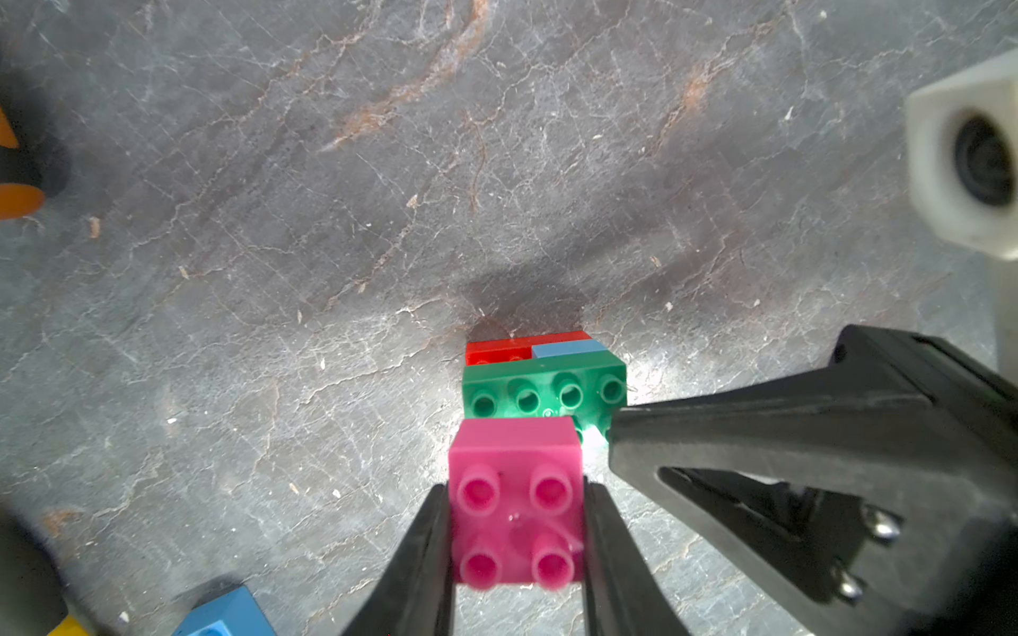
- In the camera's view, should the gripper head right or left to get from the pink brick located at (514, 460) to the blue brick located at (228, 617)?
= left
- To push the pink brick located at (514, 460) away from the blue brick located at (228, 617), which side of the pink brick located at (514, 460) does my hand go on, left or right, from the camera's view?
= left
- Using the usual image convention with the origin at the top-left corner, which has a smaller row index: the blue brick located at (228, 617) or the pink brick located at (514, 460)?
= the pink brick
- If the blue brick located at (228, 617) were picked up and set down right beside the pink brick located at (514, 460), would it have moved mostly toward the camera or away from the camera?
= toward the camera
